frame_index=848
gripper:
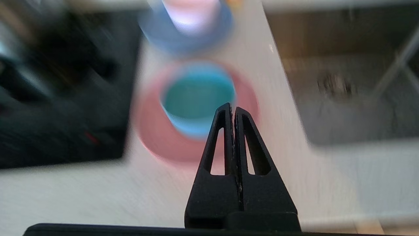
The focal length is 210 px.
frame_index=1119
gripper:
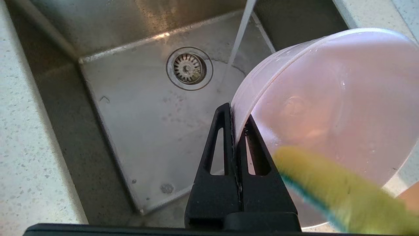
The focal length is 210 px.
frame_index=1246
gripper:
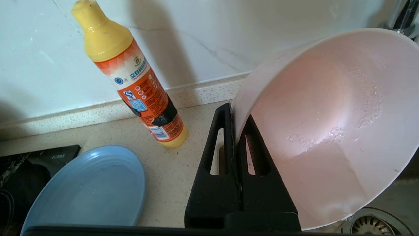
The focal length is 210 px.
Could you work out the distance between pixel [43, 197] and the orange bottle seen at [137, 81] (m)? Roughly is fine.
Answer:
0.27
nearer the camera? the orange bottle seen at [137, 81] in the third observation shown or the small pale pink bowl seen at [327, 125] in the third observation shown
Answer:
small pale pink bowl
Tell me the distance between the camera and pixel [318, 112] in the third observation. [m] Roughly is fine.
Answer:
0.18
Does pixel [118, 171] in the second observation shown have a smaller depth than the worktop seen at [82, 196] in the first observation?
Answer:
no
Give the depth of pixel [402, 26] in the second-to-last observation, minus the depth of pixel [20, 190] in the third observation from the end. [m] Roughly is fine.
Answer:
0.11
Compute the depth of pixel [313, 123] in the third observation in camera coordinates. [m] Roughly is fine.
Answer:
0.18
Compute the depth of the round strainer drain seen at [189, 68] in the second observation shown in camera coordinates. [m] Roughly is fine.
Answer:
0.54
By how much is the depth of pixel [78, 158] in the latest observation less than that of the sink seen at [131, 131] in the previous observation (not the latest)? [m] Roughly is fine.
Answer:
0.08
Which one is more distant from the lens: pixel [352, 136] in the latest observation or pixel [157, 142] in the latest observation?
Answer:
pixel [157, 142] in the latest observation
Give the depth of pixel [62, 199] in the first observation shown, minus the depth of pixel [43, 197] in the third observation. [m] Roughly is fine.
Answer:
-0.09
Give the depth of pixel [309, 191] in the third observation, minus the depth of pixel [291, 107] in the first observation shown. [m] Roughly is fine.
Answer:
-0.16
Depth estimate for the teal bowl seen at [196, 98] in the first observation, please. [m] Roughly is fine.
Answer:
0.31
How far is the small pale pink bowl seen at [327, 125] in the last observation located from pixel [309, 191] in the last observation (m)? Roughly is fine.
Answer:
0.06
